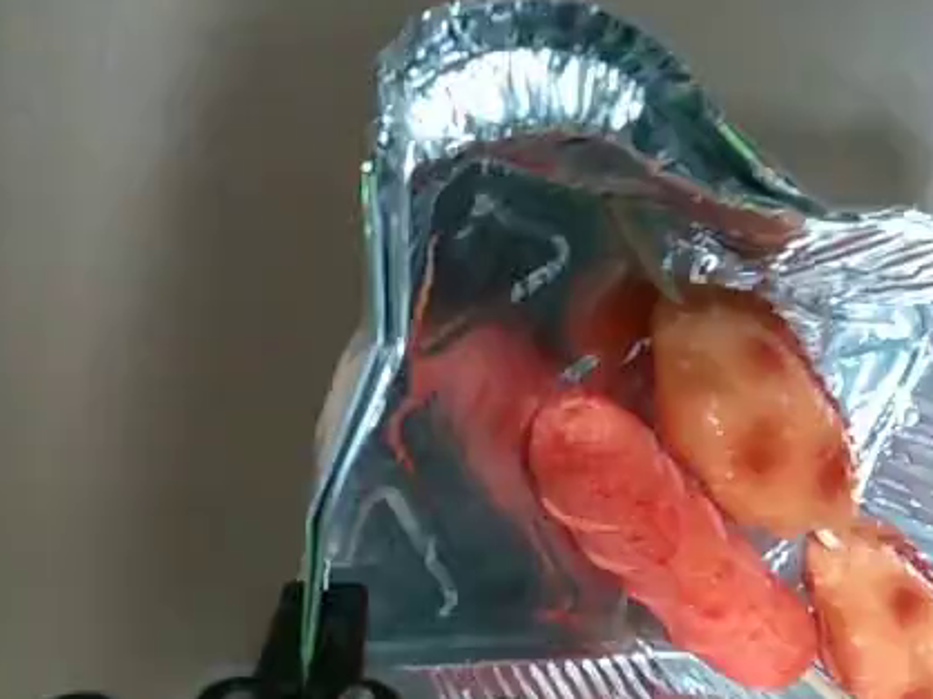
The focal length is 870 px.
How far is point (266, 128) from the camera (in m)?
0.214
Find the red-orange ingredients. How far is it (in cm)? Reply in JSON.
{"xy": [668, 505], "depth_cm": 16.3}
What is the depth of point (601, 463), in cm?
16.5
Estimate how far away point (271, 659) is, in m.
0.122
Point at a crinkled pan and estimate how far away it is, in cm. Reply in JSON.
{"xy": [536, 115], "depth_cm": 14.8}
